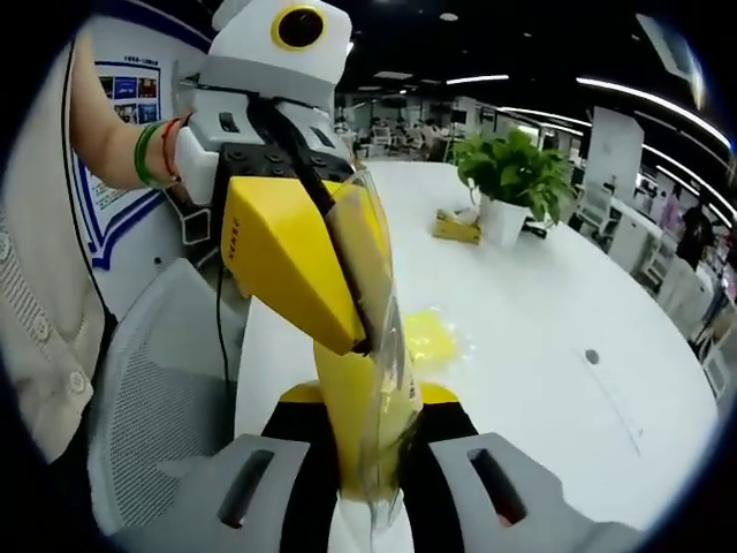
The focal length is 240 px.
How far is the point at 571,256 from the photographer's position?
1.952ft

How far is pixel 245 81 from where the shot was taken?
8.0 centimetres

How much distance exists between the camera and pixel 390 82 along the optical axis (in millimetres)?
4500

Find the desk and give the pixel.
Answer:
[540, 357]

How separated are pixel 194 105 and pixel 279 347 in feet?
1.151

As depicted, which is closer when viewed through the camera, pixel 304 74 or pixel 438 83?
pixel 304 74

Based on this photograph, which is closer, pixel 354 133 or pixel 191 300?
pixel 191 300

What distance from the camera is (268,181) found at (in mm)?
56

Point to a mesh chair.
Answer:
(149,426)

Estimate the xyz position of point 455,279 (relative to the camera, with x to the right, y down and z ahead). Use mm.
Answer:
(182, 15, 498)

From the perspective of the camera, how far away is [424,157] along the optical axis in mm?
5170

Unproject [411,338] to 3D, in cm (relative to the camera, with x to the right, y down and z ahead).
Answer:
(5.7, 9.0, 32.0)

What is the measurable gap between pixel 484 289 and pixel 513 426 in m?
0.293

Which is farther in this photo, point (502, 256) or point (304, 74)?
point (502, 256)

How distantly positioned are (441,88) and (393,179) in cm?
507.0

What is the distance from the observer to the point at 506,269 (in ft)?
1.738

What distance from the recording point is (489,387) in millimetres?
288

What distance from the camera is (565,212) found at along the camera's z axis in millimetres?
2714

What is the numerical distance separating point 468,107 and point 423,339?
5.947m

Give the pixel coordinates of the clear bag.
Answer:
[387, 380]
